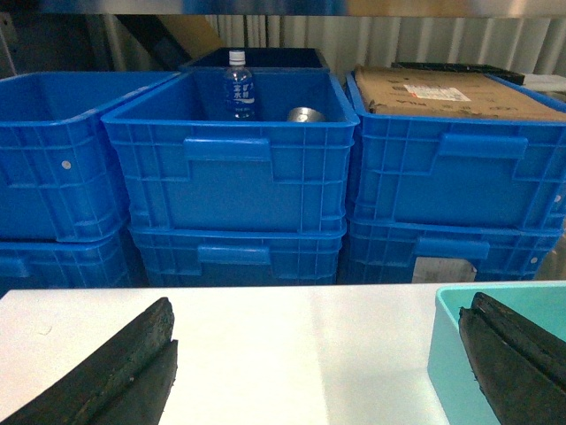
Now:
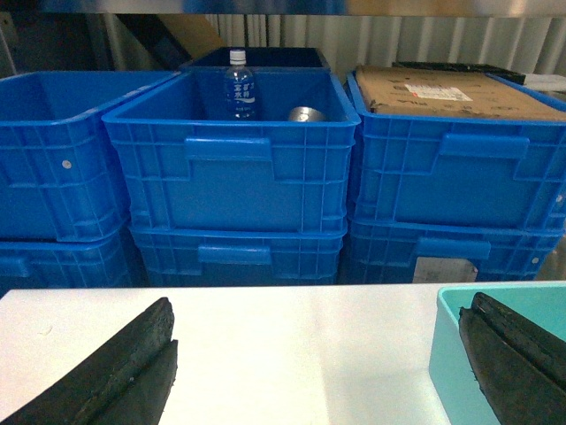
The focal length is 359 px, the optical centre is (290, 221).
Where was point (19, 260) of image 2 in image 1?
[18, 261]
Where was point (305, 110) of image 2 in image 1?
[304, 110]
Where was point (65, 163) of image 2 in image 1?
[64, 163]
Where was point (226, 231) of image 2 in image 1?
[226, 231]
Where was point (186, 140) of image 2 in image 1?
[185, 140]
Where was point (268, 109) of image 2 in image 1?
[267, 109]
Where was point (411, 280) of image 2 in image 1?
[410, 280]
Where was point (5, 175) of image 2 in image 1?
[5, 176]
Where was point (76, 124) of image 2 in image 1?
[76, 124]
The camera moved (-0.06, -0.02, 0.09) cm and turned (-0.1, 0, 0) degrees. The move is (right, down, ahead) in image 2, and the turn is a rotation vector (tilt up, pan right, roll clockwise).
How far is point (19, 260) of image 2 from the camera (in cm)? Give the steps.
In image 1: (18, 261)
Lens distortion: small
Corrected for the turn = (18, 261) rotated by (0.1, 0, 0) degrees = (18, 260)
Shift in x = 18 - 19 = -1 px, too small to triangulate
Depth by eye ≈ 48.8 cm
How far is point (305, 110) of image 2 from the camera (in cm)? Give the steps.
In image 1: (304, 110)
Lens distortion: small
Corrected for the turn = (304, 110) rotated by (0.1, 0, 0) degrees = (304, 109)
Shift in x = 304 - 305 = -1 px, too small to triangulate
Depth by eye ≈ 61.3 cm
